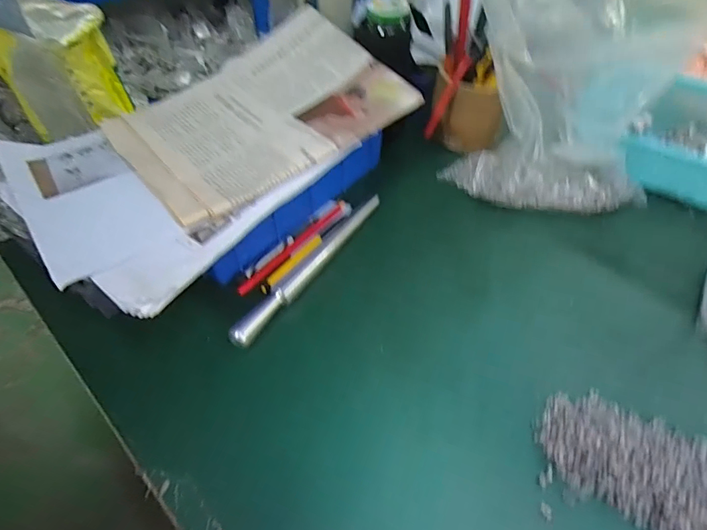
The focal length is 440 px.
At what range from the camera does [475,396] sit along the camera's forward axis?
37.4 centimetres

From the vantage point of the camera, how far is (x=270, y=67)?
507mm

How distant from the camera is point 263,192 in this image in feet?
1.306

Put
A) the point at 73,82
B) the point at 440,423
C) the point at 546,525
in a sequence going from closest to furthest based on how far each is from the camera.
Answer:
the point at 546,525
the point at 440,423
the point at 73,82

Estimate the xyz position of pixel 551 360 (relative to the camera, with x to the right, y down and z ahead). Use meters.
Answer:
(0.179, 0.086, 0.397)

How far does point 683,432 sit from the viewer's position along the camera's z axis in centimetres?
35.3

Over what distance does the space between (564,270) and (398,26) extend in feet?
1.098

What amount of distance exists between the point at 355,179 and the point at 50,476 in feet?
4.446

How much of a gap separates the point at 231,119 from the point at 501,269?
32.5 centimetres

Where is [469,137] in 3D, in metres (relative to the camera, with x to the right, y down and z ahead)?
(0.155, -0.170, 0.584)

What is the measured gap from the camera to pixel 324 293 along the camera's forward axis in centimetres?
44.6

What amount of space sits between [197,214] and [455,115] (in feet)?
1.170

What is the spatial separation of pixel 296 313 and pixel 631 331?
320 mm

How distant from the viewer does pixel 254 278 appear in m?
0.455

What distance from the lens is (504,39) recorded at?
43.4cm

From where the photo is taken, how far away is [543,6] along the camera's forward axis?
2.461ft

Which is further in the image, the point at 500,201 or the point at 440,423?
the point at 500,201

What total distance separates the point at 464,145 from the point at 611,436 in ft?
1.262

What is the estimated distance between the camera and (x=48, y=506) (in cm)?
122.2

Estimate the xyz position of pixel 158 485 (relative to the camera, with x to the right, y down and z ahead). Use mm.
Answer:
(-150, 170, 338)

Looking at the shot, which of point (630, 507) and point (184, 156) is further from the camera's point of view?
point (184, 156)

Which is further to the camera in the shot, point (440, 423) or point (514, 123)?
point (514, 123)

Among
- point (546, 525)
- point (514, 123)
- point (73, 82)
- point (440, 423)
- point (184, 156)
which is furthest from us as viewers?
point (73, 82)
